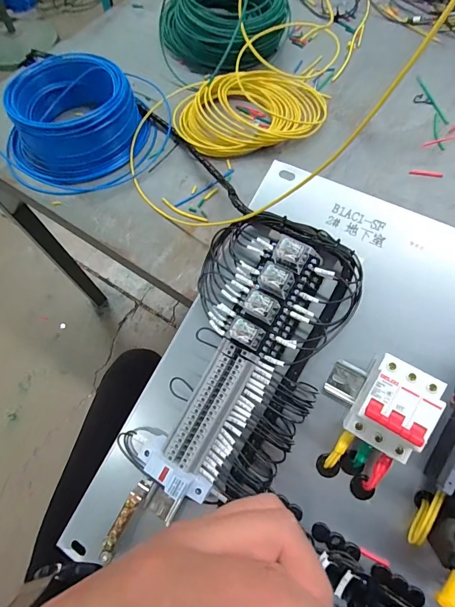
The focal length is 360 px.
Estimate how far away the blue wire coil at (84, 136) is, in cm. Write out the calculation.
Edges: (7, 115), (140, 116)
Actual span ≈ 19.7 cm
Span in pixels = √((140 - 7)² + (116 - 115)²) = 133 px
Distance = focal length · actual span / span in pixels = 360 · 19.7 / 133 = 53.3 cm
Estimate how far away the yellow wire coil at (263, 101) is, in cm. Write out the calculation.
Edges: (179, 135), (323, 94)
Actual span ≈ 23.1 cm
Span in pixels = √((323 - 179)² + (135 - 94)²) = 150 px
Distance = focal length · actual span / span in pixels = 360 · 23.1 / 150 = 55.4 cm
